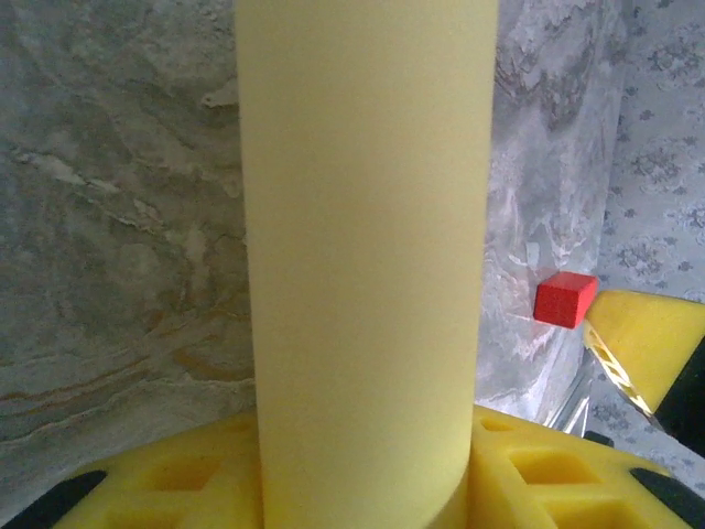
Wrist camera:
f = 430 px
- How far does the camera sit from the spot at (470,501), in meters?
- 0.072 m.
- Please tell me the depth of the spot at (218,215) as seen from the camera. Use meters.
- 0.108 m.
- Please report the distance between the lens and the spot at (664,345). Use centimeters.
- 19.5 cm.
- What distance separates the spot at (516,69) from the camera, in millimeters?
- 228 mm.
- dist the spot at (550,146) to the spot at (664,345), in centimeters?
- 15.3 cm.
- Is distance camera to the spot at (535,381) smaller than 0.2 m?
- No.
